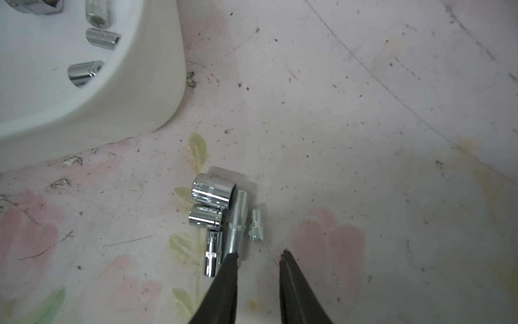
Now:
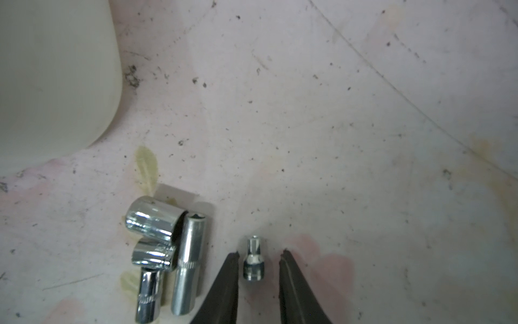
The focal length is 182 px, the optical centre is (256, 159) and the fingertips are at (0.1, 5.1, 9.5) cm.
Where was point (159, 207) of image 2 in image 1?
[217, 180]
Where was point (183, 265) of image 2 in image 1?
[233, 227]
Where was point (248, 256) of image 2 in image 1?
[277, 224]
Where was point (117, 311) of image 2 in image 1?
[164, 267]
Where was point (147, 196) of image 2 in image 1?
[200, 172]
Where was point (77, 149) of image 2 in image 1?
[143, 133]
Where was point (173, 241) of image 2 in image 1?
[229, 206]
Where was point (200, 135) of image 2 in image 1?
[242, 126]
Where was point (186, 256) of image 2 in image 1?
[235, 220]
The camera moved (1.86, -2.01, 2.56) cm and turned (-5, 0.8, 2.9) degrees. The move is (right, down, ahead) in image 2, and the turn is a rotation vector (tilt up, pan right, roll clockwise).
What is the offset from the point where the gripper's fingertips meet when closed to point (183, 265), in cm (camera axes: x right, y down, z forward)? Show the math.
Match in image 1: (233, 227)
Lens distortion: small
Corrected for the turn = (233, 227) rotated by (5, -0.8, -2.9) degrees = (234, 211)
Shift in y = 211 - 265 = -54 px
Pixels from centre = 211 - 159 = 52 px
Depth = (focal length * move down - pixels from centre * move ahead) / shift = (182 * (-2.01) - 52 * 2.56) / (-54) = (-365.82 - 133.12) / (-54) = -498.94 / (-54) = 9.2 cm
Right of the camera ~ -3.7 cm
Down from the camera ~ 5.0 cm
Offset = (right, down, depth) - fingertips = (-3.7, 5.0, 9.2) - (0.1, 5.1, 9.5) = (-3.8, -0.1, -0.3) cm
Between the fingers? maybe
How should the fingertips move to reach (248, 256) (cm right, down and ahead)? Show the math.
Match in image 1: (277, 224)
Lens distortion: small
Corrected for the turn = (277, 224) rotated by (5, -0.8, -2.9) degrees = (277, 205)
Shift in y = 205 - 256 = -51 px
Pixels from centre = 205 - 159 = 46 px
Depth = (focal length * move down - pixels from centre * move ahead) / shift = (182 * (-2.01) - 46 * 2.56) / (-51) = (-365.82 - 117.76) / (-51) = -483.58 / (-51) = 9.5 cm
Right of the camera ~ -0.4 cm
Down from the camera ~ 4.7 cm
Offset = (right, down, depth) - fingertips = (-0.4, 4.7, 9.5) - (0.1, 5.1, 9.5) = (-0.5, -0.4, 0.0) cm
Between the fingers? yes
